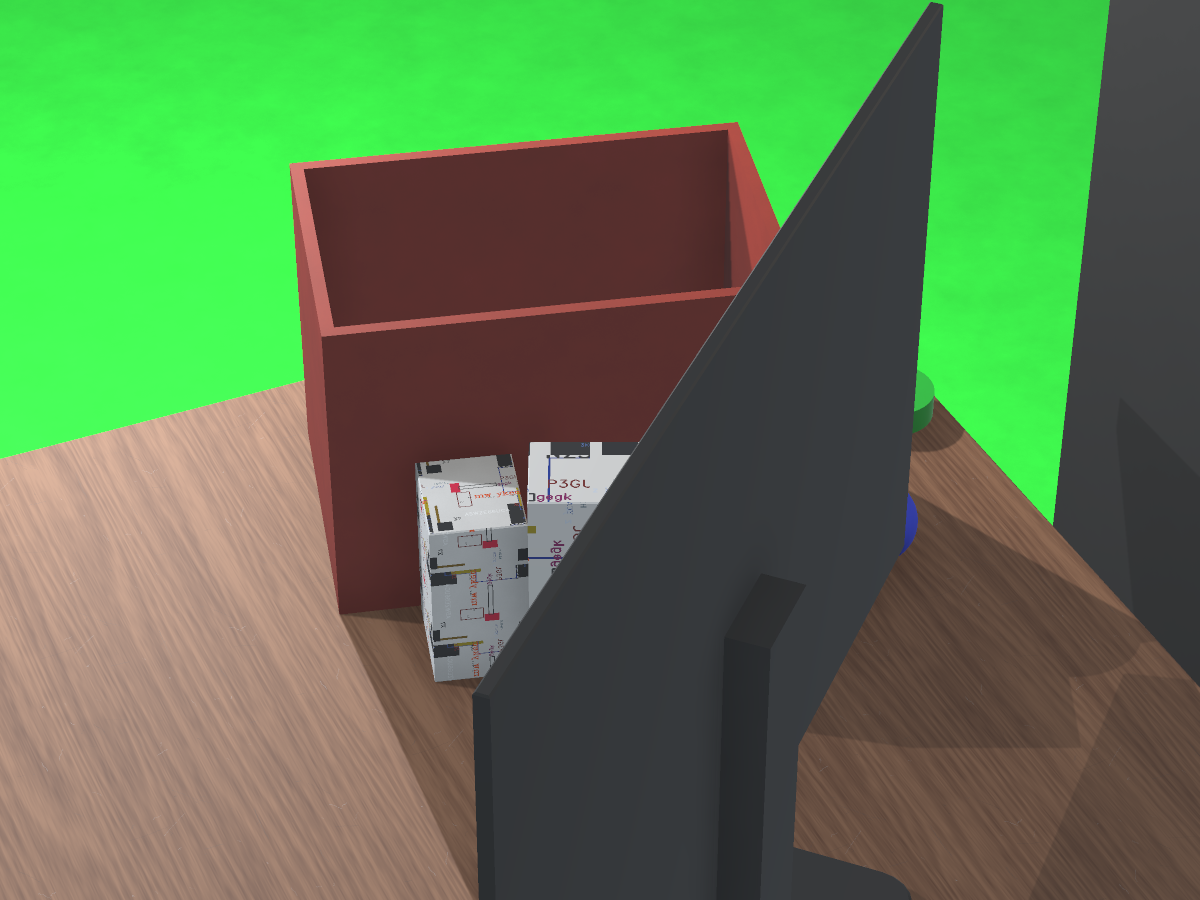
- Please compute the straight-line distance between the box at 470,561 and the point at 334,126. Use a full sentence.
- The point at 334,126 lies at a distance from the box at 470,561 of about 6.1 ft.
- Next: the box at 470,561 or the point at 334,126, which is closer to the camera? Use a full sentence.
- The nearer to the camera, of the box at 470,561 and the point at 334,126, is the box at 470,561.
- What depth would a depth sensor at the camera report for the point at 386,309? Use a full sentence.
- The distance from the camera to the point at 386,309 is 7.1 ft.
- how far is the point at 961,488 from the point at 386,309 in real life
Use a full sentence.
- A string stretched from the point at 386,309 to the point at 961,488 would measure 1.3 ft.
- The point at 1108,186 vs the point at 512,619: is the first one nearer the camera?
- No
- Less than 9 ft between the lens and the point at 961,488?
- Yes
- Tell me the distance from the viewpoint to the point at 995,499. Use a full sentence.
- In camera coordinates, the point at 995,499 has a depth of 7.1 ft.
